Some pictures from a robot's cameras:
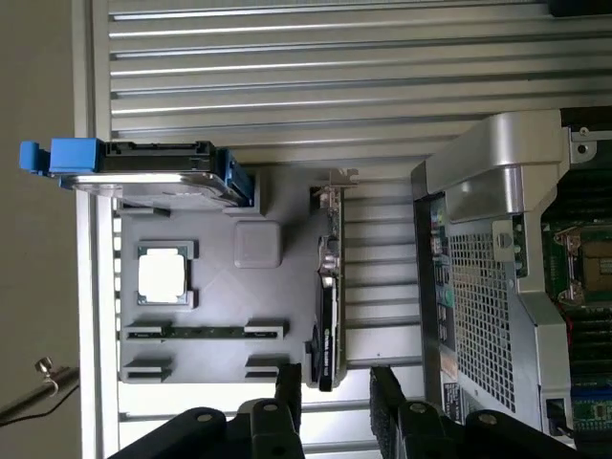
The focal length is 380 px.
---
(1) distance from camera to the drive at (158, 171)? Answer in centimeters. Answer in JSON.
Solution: {"value_cm": 22.1}
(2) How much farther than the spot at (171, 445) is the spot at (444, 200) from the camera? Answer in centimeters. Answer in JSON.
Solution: {"value_cm": 24.3}
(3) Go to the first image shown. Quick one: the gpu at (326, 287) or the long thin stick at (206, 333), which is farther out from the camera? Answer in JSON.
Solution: {"value": "long thin stick"}
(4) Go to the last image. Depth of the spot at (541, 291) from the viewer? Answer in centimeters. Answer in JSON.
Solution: {"value_cm": 21.5}
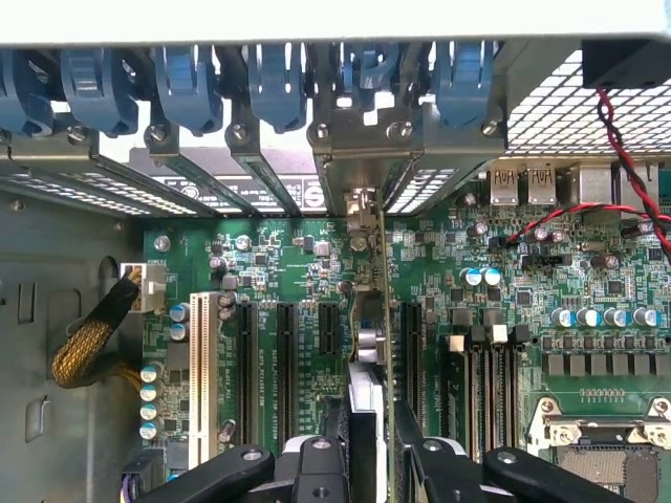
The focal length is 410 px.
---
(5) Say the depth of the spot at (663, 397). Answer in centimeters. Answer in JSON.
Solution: {"value_cm": 20.3}
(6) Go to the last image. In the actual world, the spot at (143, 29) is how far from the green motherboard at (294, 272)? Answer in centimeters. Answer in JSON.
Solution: {"value_cm": 15.6}
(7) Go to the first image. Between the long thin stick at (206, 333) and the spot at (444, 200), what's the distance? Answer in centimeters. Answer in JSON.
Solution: {"value_cm": 24.5}
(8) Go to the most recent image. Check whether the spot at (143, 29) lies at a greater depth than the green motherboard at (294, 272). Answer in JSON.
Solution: {"value": false}
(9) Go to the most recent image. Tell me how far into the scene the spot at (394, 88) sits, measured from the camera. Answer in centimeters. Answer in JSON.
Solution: {"value_cm": 10.0}
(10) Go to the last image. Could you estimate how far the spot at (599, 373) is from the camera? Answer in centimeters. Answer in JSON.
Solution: {"value_cm": 19.8}
